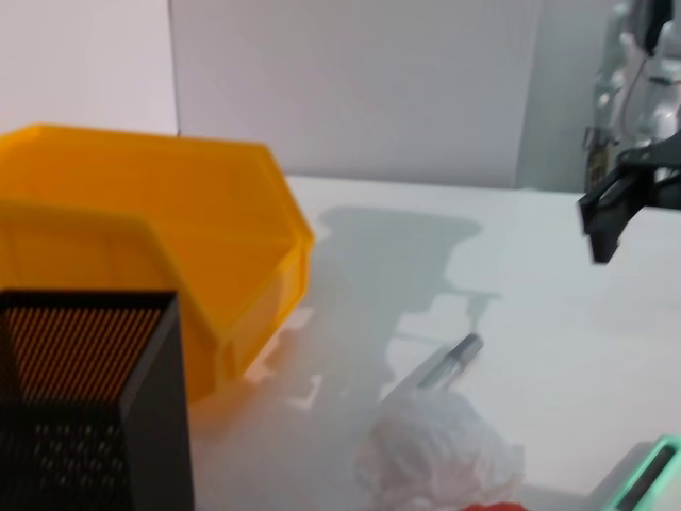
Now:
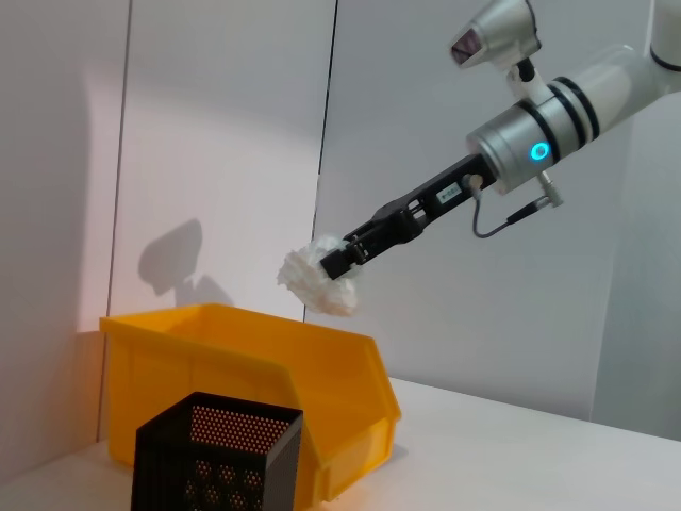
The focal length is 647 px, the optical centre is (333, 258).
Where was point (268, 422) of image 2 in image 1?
[131, 314]
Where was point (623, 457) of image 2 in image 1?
[556, 228]
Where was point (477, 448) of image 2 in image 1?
[402, 249]
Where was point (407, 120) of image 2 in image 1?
out of view
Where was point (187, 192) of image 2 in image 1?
out of view
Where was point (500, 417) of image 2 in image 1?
[421, 205]
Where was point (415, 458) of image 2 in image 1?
[335, 276]
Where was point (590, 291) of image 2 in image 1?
[510, 39]
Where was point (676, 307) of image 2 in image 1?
[569, 39]
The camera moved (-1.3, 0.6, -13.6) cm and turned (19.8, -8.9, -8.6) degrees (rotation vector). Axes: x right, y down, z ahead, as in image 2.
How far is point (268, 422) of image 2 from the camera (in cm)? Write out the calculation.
Match in image 1: (131, 314)
Lens distortion: small
With the camera's turn undone = (131, 314) rotated by (-19.8, 8.9, 8.6) degrees = (201, 522)
Disparity in y = 522 − 422 = 100 px
Pixels from centre = 522 − 258 = 264 px
Depth = (focal length × move down − pixels from centre × move ahead) ÷ disparity = (647 × 0.6 − 264 × (-13.6)) ÷ 100 = (388.2 − (-3590.4)) ÷ 100 = 3978.6 ÷ 100 = 39.8 cm
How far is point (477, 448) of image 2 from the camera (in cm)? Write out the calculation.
Match in image 1: (402, 249)
Lens distortion: small
With the camera's turn undone = (402, 249) rotated by (-19.8, 8.9, 8.6) degrees = (497, 504)
Disparity in y = 504 − 448 = 56 px
Pixels from centre = 504 − 258 = 246 px
Depth = (focal length × move down − pixels from centre × move ahead) ÷ disparity = (647 × 0.6 − 246 × (-13.6)) ÷ 56 = (388.2 − (-3345.6)) ÷ 56 = 3733.8 ÷ 56 = 66.7 cm
